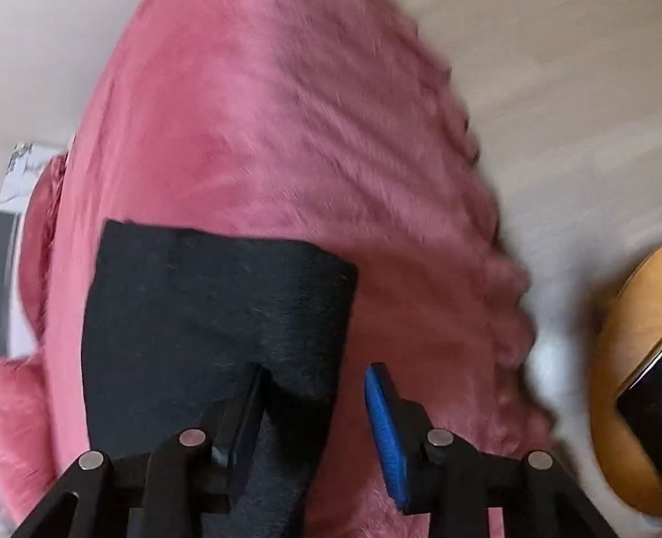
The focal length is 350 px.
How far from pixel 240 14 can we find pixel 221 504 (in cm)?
26.9

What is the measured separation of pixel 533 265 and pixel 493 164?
0.16m

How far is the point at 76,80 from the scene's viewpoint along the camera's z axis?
3.855ft

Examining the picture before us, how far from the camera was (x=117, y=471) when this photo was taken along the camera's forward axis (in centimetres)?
6.2

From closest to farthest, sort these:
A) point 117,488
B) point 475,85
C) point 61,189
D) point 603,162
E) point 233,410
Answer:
point 117,488, point 233,410, point 603,162, point 475,85, point 61,189

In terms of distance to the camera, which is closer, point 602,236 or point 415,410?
point 415,410

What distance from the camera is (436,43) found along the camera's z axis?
0.53 m

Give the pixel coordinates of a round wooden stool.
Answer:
[658, 290]

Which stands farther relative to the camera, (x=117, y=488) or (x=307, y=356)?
(x=307, y=356)

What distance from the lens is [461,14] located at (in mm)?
491

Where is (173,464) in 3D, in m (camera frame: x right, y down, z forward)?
(-0.035, 0.043, 0.063)

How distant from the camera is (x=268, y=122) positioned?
0.534 ft

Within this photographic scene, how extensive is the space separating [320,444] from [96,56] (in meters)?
1.78

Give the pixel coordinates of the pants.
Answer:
[208,313]

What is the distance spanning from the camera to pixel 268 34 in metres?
0.18

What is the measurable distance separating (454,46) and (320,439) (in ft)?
2.12

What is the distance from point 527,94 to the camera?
419mm

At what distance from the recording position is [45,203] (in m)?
0.82

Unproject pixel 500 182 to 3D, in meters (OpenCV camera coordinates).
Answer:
(0.245, -0.124, 0.447)
